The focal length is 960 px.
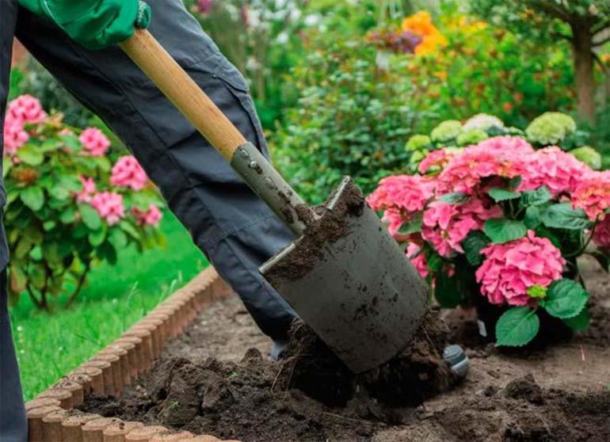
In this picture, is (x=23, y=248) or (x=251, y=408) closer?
(x=251, y=408)

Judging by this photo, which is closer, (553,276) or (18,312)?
(553,276)

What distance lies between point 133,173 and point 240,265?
2512 millimetres

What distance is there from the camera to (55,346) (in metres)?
3.71

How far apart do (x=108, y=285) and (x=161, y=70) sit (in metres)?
3.41

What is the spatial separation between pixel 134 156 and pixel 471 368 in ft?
3.75

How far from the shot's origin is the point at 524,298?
293cm

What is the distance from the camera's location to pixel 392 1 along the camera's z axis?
26.8 feet

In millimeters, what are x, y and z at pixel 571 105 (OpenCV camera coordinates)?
(1671, -723, 6008)

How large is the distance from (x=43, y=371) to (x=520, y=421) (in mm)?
1765

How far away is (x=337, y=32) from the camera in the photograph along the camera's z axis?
8.05 meters

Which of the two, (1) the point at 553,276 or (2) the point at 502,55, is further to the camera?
(2) the point at 502,55

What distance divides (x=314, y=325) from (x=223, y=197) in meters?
0.52

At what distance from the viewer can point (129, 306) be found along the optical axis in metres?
4.36

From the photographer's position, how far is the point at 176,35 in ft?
8.29

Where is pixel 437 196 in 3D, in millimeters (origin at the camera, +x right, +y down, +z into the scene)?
(436, -82, 3146)

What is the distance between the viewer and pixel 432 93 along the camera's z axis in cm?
583

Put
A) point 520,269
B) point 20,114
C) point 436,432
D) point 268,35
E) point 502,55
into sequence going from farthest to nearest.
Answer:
1. point 268,35
2. point 502,55
3. point 20,114
4. point 520,269
5. point 436,432

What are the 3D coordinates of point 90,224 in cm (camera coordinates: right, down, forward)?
(-103, 2, 459)

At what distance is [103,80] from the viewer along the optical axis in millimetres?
2500

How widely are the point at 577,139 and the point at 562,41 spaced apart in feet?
6.65

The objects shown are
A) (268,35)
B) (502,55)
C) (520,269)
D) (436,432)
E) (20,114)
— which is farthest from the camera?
(268,35)

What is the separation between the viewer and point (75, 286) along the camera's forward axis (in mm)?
5742
